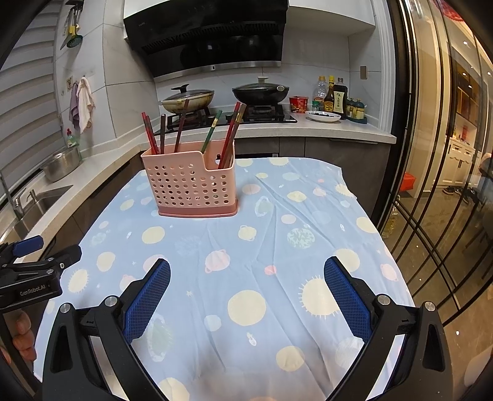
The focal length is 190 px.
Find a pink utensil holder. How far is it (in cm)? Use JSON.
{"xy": [187, 183], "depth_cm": 35.2}
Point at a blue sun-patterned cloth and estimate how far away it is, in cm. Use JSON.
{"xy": [247, 320], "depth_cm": 21.7}
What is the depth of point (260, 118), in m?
0.934
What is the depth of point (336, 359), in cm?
15.7
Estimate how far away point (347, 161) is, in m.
0.847
